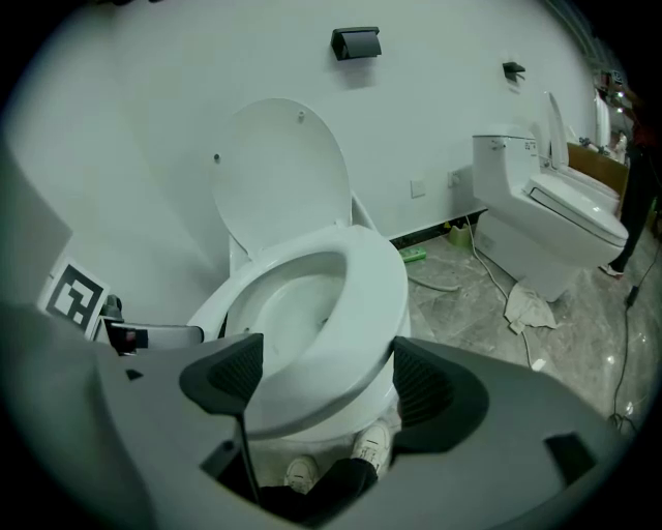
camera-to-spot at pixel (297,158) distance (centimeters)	34
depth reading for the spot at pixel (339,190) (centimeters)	37
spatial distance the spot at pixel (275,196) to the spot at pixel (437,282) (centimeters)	76
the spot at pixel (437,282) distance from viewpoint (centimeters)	65
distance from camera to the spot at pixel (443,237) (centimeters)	85
